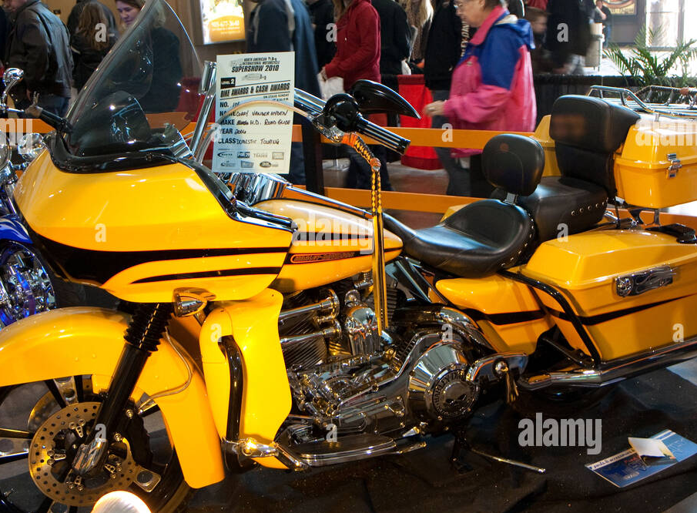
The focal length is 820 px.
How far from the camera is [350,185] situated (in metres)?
6.52

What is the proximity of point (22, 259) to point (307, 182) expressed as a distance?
1579 mm

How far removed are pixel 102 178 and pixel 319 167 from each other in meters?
2.49

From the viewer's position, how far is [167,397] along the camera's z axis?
246cm

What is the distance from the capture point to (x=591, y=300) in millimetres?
2943

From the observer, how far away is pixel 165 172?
2243mm

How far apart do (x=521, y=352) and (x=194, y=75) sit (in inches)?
60.3

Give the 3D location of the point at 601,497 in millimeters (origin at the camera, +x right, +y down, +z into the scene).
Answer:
(878, 835, 2848)

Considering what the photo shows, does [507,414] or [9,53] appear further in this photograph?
[9,53]

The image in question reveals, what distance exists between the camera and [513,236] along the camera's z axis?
2969 mm

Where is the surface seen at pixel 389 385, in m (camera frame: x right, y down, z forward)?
(0.13, 0.43, 2.70)

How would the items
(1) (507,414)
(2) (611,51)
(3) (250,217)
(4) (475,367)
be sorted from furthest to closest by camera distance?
(2) (611,51) → (1) (507,414) → (4) (475,367) → (3) (250,217)

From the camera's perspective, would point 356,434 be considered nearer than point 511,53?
Yes

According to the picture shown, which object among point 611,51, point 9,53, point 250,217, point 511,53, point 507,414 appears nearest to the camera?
point 250,217

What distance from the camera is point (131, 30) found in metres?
2.51

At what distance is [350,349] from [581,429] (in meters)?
1.20

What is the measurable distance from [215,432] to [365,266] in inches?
27.8

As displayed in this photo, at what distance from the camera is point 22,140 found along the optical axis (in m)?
4.08

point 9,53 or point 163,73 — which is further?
point 9,53

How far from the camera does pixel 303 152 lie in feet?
16.5

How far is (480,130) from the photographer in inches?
178

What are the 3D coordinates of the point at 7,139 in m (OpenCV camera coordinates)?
(-1.67, -0.57, 3.99)

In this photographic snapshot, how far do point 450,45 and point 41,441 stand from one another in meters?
4.57
